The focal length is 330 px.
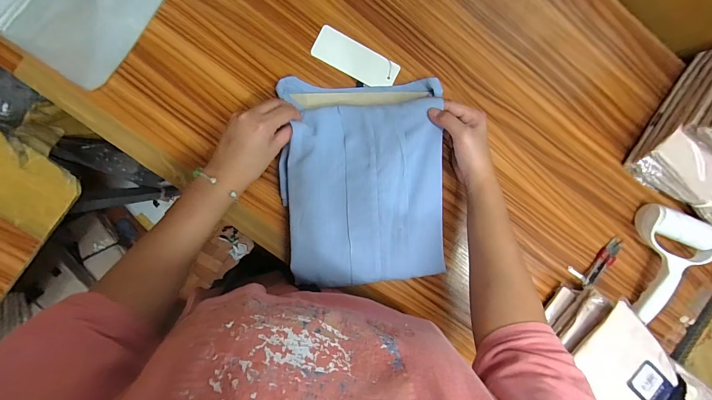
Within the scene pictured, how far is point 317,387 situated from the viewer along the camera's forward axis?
212mm

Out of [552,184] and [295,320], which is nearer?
[295,320]

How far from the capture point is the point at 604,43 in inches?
19.20

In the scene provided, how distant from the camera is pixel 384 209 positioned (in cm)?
42.7

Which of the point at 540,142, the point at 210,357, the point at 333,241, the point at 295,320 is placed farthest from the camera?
the point at 540,142

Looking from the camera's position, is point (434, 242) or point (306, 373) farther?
point (434, 242)

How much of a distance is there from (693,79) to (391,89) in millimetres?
452

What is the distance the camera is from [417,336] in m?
0.267

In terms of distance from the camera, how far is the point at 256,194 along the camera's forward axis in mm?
447

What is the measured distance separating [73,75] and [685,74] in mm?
864

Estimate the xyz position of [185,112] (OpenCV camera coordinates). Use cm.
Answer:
(-22.9, -11.8, 43.9)

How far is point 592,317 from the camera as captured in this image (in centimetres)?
45.5

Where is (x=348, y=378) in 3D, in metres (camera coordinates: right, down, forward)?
(-0.005, 0.122, 0.225)

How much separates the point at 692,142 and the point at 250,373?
59.1 centimetres

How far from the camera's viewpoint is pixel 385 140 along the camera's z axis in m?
0.426

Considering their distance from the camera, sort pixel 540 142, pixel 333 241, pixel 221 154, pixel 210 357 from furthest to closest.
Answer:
pixel 540 142
pixel 333 241
pixel 221 154
pixel 210 357

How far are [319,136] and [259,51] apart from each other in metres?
0.146

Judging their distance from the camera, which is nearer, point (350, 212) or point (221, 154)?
point (221, 154)

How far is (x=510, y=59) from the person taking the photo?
48.5cm

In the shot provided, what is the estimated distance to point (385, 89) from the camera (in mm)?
458

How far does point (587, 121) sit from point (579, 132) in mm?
21

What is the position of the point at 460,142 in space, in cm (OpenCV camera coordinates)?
(12.9, -7.2, 40.3)

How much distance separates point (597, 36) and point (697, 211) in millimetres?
303
